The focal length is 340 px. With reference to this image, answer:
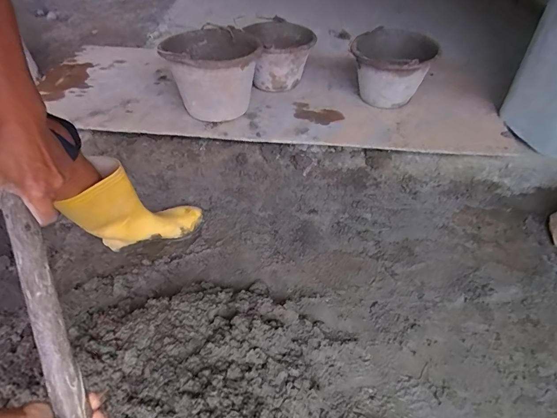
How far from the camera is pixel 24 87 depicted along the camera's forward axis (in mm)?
377

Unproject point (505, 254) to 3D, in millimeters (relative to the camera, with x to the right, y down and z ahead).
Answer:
(645, 130, 981)

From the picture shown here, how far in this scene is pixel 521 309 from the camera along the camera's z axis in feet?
2.878

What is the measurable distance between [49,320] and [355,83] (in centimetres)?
104.9

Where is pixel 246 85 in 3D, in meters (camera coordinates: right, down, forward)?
(-0.088, -0.342, 0.956)

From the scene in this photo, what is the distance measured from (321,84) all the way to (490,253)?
2.344 ft

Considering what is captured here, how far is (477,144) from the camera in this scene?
1.017m

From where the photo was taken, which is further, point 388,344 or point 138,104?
point 138,104

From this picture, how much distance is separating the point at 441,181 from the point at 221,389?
2.655ft

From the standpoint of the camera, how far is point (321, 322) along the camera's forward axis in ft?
2.812

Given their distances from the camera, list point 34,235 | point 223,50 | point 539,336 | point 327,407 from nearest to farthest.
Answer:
point 34,235, point 327,407, point 539,336, point 223,50

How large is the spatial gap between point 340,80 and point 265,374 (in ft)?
3.062

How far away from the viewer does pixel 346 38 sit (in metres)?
1.252

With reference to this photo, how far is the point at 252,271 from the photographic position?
936mm

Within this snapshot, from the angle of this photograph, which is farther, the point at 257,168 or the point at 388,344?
the point at 257,168

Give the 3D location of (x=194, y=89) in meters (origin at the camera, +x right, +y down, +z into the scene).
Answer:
(-0.221, -0.314, 0.902)

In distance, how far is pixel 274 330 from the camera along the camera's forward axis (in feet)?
2.520

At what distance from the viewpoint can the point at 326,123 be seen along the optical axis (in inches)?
38.78

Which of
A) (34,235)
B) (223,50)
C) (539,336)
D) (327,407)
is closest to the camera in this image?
(34,235)

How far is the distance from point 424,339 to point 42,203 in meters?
0.833

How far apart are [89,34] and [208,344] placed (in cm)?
135.4

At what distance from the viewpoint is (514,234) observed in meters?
1.018
